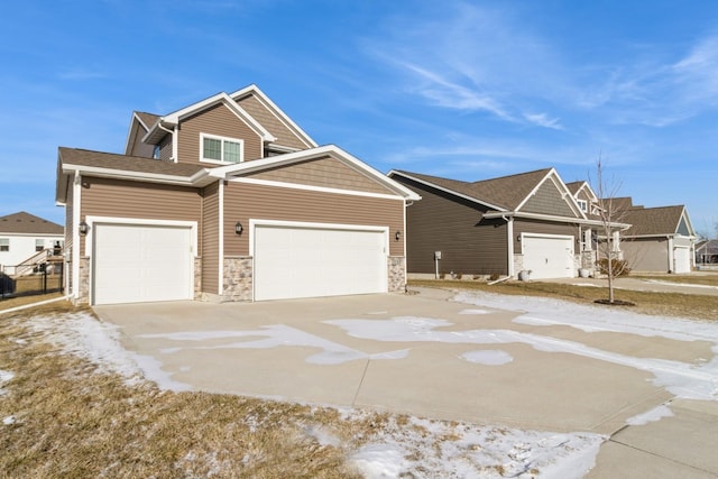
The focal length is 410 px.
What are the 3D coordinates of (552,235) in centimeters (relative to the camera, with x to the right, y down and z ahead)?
(1059, -25, 2255)

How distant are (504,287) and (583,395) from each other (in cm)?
1347

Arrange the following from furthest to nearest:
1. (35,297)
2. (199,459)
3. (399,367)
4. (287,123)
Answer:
(287,123) > (35,297) > (399,367) > (199,459)

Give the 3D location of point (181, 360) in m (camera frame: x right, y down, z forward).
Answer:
(-2.52, 1.72, 5.84)

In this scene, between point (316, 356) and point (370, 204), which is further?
point (370, 204)

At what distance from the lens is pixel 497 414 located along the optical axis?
4.07 meters

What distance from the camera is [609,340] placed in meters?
7.56

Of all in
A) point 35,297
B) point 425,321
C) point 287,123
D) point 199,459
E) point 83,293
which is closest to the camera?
point 199,459

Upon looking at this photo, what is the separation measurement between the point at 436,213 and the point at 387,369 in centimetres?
1854

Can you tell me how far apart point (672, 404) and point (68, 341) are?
8634 mm

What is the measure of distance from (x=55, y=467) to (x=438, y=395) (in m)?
3.48

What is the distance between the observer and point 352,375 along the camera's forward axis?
5242mm

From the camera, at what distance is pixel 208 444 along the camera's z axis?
340 centimetres

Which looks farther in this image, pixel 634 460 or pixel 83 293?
pixel 83 293

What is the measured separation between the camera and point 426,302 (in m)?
12.6

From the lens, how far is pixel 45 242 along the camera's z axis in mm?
37875

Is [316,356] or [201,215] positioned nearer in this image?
[316,356]

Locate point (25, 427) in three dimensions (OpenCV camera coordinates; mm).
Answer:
(-3036, 1714, 3746)

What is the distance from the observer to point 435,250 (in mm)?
23453

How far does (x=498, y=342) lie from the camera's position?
7262mm

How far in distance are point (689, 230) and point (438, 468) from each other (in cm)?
4245

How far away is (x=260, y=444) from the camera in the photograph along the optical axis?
3.39 meters

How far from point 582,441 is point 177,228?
1211 centimetres
